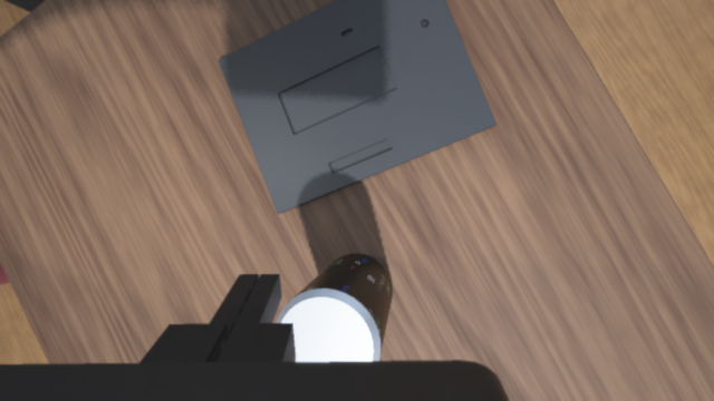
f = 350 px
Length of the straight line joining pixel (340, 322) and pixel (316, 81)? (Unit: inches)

8.5

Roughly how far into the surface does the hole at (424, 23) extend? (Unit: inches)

0.2

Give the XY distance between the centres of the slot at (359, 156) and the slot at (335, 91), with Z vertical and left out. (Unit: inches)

2.5

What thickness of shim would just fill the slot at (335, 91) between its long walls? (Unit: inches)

1.7

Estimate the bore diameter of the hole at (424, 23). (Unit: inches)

0.3

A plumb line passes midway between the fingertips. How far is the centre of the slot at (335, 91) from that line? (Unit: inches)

5.0

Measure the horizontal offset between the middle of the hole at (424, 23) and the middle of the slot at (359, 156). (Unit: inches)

5.0

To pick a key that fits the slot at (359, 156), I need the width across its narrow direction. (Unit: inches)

0.4

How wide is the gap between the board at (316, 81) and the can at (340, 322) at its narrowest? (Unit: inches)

2.3

